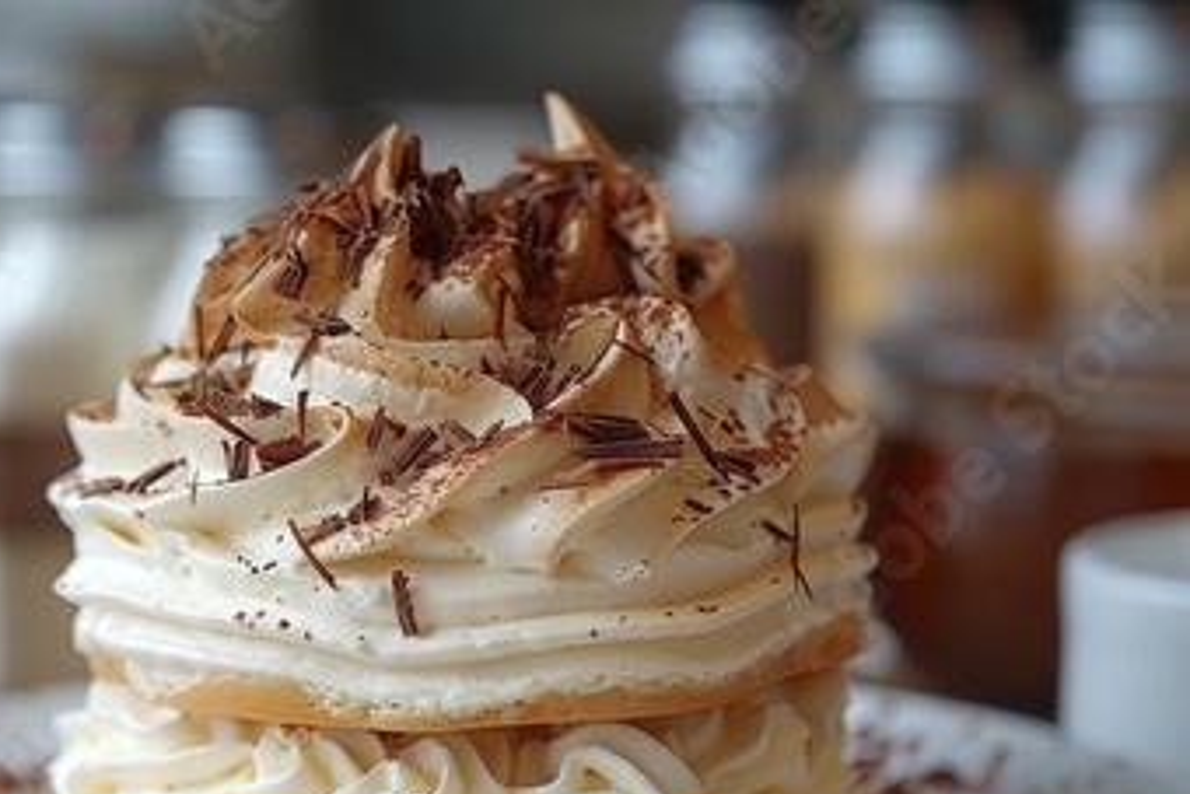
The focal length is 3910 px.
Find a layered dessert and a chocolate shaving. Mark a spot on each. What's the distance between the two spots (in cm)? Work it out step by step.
Layered dessert: at (467, 624), depth ≈ 41.4 cm
Chocolate shaving: at (621, 438), depth ≈ 41.6 cm
Offset in the image plane ≈ 2.6 cm
Depth offset = 41.6 − 41.4 = 0.2 cm
Straight-line distance = √(offset in the image plane² + depth offset²) = √(2.6² + 0.2²) = 2.6 cm
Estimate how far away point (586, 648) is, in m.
0.414
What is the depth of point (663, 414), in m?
0.425
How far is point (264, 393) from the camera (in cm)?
43.3
